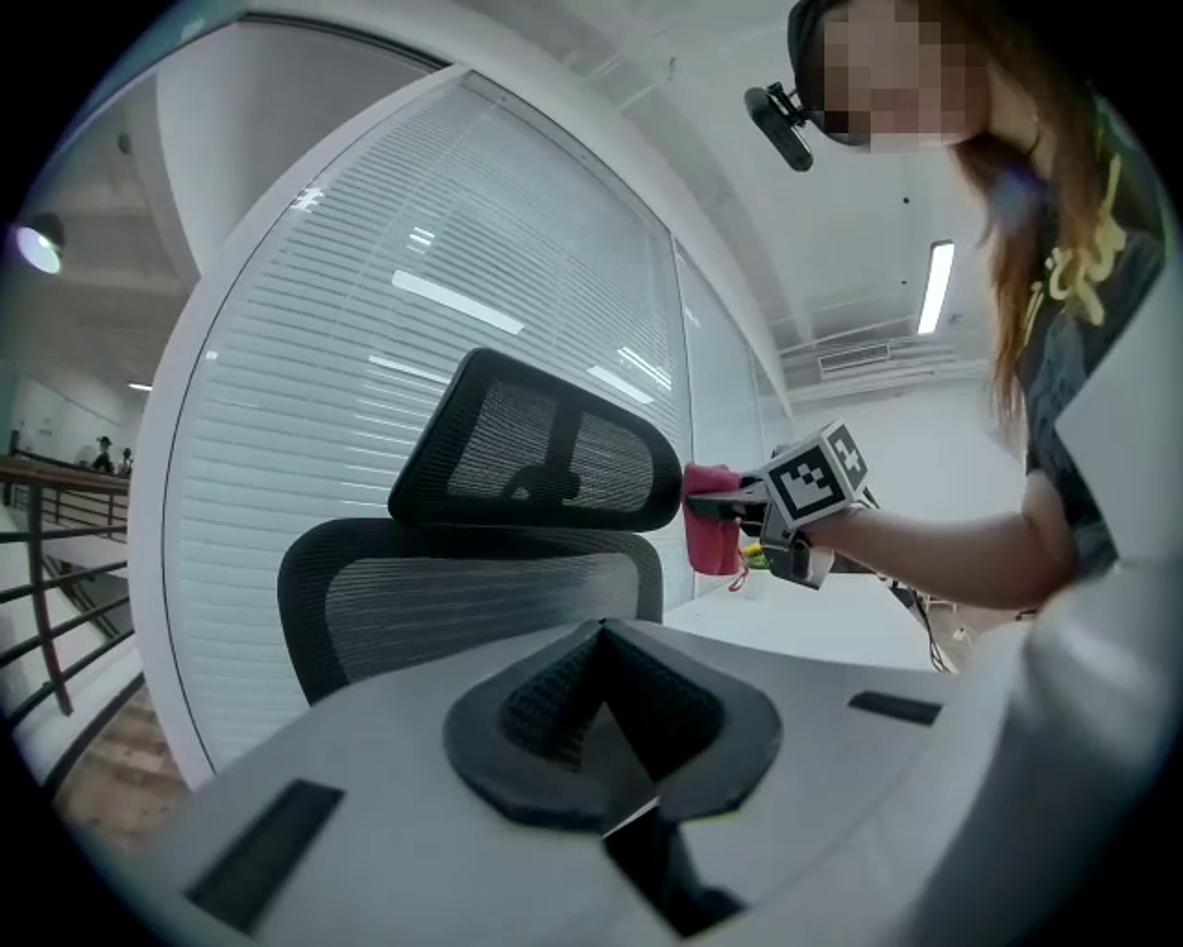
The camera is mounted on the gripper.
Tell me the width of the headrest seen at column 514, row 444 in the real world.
Probably around 17.3 cm.
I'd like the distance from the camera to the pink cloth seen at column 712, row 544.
Estimated at 33.1 cm.
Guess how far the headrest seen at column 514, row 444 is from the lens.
Maybe 26.7 cm.
